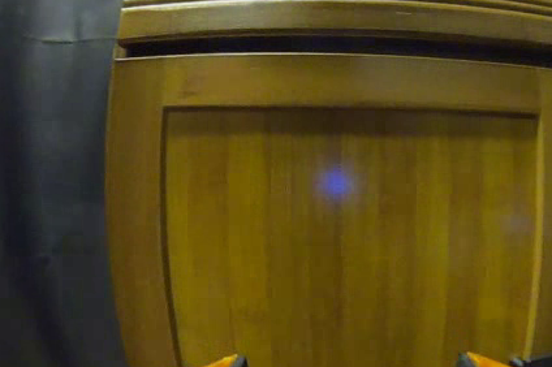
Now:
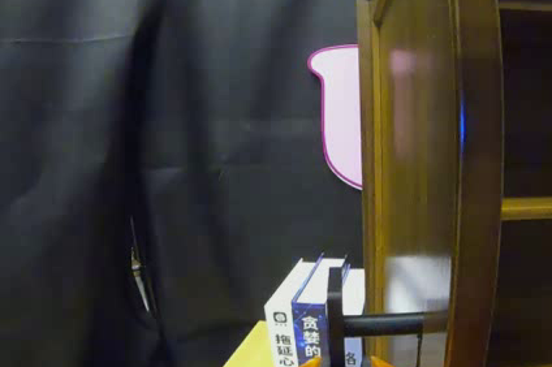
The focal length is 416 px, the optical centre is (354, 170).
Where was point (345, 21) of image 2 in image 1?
hidden
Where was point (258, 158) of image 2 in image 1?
[87, 247]
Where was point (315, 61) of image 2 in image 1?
hidden
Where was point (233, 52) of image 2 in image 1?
[62, 116]
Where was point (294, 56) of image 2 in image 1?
hidden
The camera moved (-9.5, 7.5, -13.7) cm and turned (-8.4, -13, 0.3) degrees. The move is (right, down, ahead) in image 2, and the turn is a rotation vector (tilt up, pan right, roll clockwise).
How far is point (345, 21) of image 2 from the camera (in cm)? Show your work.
Same point in image 1: hidden, so can't triangulate
Estimated depth ≈ 75.3 cm
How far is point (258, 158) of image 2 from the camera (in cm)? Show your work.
Same point in image 1: (87, 247)
Lens distortion: too large to triangulate
Estimated depth ≈ 76.1 cm
